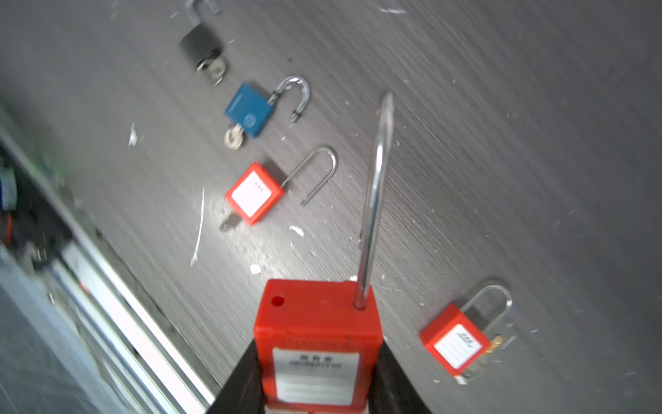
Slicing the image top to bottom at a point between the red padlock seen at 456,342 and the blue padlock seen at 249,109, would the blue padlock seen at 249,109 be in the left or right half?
left
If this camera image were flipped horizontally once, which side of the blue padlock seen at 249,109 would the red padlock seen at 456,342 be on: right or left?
left
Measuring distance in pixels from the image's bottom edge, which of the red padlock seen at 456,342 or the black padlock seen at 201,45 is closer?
the red padlock
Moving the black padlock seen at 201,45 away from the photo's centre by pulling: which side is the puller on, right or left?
left
